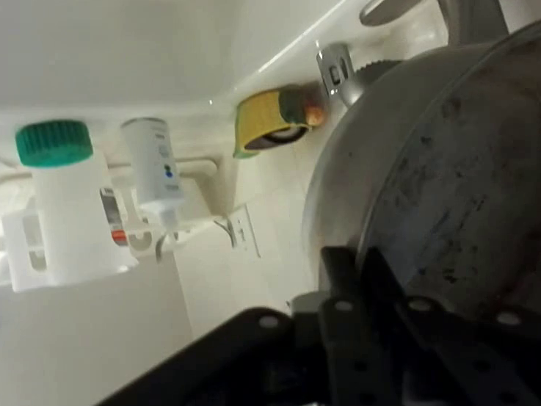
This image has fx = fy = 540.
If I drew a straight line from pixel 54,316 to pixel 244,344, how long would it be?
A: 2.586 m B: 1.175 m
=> B
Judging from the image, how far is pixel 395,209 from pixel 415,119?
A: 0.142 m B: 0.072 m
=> B
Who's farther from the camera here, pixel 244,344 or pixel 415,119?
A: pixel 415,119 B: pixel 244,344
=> A
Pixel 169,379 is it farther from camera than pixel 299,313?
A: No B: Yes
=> A
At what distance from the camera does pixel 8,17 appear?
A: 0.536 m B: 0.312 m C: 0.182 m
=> A
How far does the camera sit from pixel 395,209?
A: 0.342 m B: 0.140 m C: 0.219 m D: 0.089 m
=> C
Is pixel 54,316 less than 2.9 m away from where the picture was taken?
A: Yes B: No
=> A
